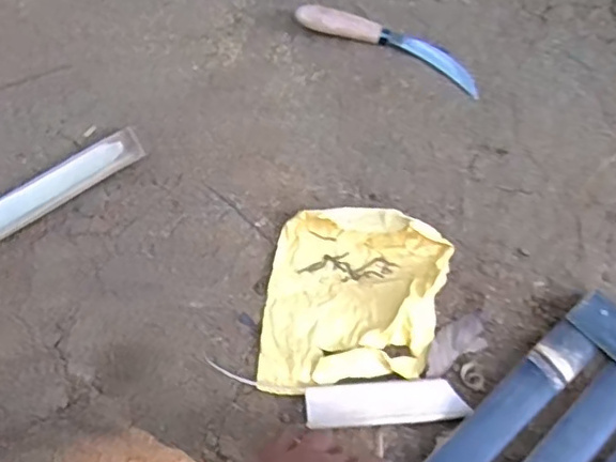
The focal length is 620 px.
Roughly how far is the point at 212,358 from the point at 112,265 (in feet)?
0.42

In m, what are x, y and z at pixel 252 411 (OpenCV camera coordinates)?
(-0.046, 0.150, 0.513)

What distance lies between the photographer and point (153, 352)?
53.3 centimetres

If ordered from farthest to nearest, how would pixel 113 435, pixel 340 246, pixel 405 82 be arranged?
pixel 405 82, pixel 340 246, pixel 113 435

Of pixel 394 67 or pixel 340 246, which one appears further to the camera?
pixel 394 67

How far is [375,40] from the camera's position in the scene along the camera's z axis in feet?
2.09

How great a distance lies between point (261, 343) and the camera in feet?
1.74

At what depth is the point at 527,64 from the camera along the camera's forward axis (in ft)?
2.10

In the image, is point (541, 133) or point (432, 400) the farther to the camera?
point (541, 133)

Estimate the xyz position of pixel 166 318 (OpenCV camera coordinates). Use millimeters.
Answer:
(-125, 77, 543)

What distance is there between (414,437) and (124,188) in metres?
0.35

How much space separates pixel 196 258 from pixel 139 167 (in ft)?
0.36

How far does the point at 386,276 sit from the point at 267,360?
0.13 m

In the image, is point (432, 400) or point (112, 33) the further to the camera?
point (112, 33)

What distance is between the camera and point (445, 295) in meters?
0.56

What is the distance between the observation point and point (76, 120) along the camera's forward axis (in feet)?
2.03

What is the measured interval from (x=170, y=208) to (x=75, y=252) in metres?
0.10

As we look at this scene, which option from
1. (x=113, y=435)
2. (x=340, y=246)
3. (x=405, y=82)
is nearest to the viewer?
(x=113, y=435)

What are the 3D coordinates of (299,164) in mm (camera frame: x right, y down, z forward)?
(-8, -65, 600)

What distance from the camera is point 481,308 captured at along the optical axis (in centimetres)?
54.7

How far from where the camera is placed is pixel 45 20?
2.224 ft

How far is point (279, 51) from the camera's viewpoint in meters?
0.65

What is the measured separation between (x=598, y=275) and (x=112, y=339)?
0.44 meters
